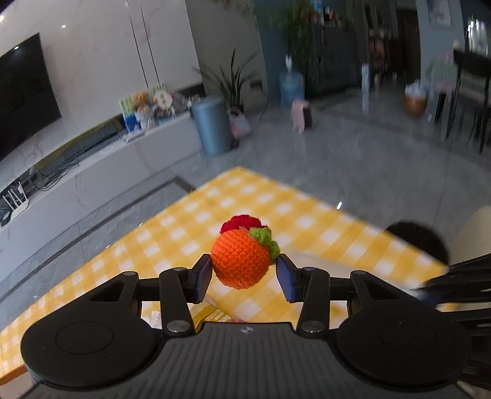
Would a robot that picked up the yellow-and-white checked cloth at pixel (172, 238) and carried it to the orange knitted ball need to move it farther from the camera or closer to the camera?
closer

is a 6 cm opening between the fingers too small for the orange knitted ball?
no

